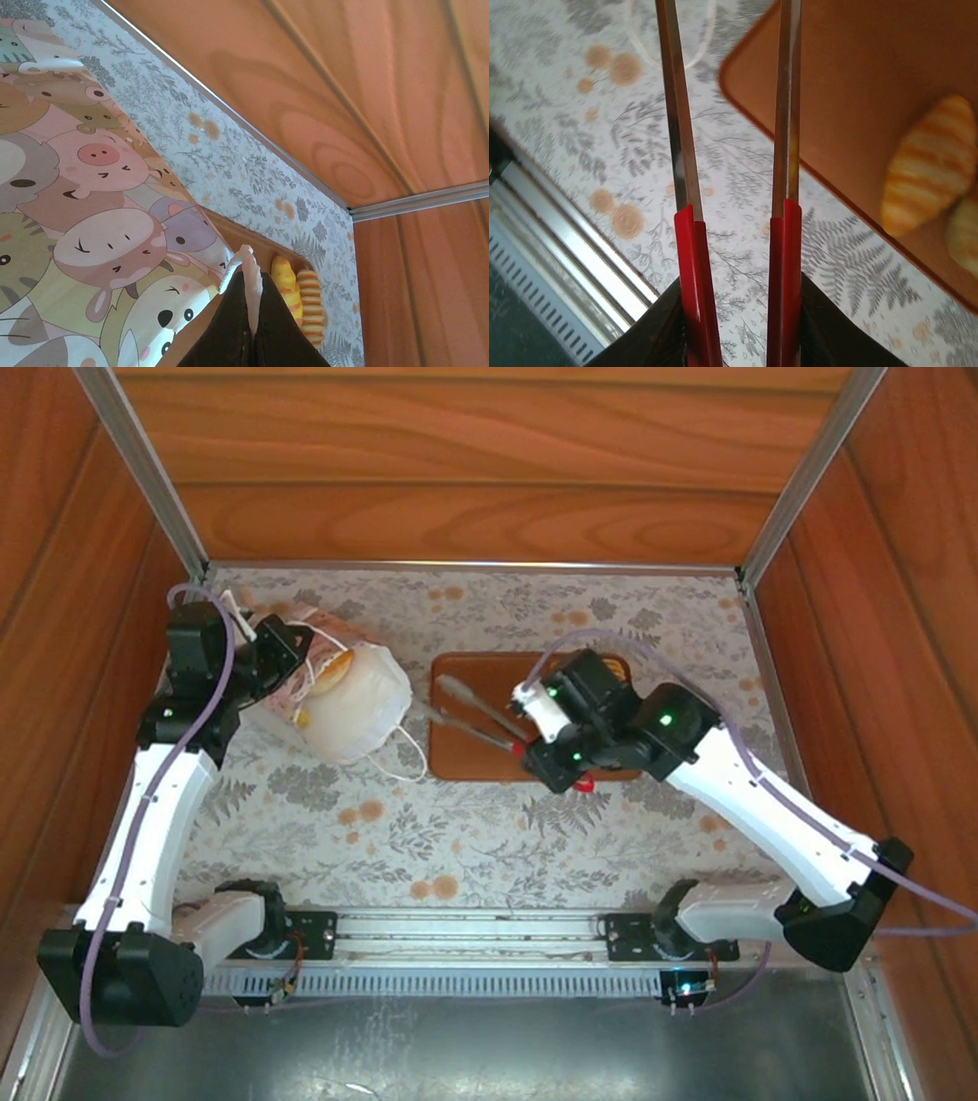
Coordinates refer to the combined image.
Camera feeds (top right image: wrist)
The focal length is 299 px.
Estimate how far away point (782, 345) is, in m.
0.07
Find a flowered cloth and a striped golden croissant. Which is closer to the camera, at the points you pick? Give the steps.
Flowered cloth: at (581, 153), depth ≈ 35.8 cm
Striped golden croissant: at (930, 167), depth ≈ 25.3 cm
Compare the depths: 25.3 < 35.8
Answer: striped golden croissant
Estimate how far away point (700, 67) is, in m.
0.34
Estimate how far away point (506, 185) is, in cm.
36.8
